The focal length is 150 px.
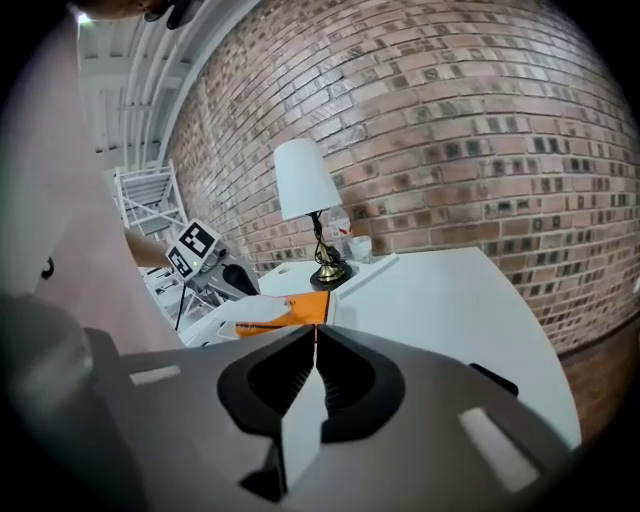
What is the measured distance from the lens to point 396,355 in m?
0.066

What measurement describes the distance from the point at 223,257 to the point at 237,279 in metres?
0.056

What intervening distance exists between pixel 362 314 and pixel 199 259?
333 millimetres

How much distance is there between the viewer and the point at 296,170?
398 millimetres

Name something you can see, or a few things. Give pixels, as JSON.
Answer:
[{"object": "pack", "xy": [289, 308]}]

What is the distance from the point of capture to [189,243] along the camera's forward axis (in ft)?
0.694

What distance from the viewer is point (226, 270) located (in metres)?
0.277

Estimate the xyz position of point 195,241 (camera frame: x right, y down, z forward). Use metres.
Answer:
(-0.215, -0.020, 0.219)

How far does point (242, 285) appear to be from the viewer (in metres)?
0.301

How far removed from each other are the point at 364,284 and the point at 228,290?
0.336 meters

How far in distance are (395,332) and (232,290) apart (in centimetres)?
31.3

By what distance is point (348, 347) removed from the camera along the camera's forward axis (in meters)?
0.076

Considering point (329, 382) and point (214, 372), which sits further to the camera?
point (329, 382)

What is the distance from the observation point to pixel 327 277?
0.449 m

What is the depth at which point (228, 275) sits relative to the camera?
0.922 ft

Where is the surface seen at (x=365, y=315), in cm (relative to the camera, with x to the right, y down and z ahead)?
(9.8, 13.3, 30.0)

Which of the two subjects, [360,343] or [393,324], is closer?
[360,343]

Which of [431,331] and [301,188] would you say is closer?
[431,331]
